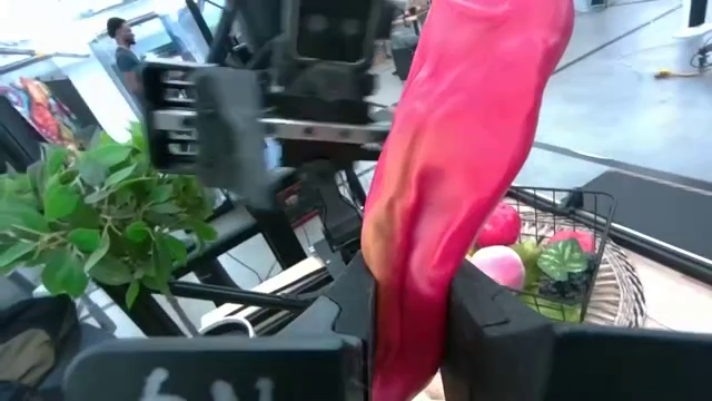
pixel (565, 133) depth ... 2.86 m
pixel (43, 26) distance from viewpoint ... 3.62 m
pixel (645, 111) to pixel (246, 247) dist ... 3.06 m
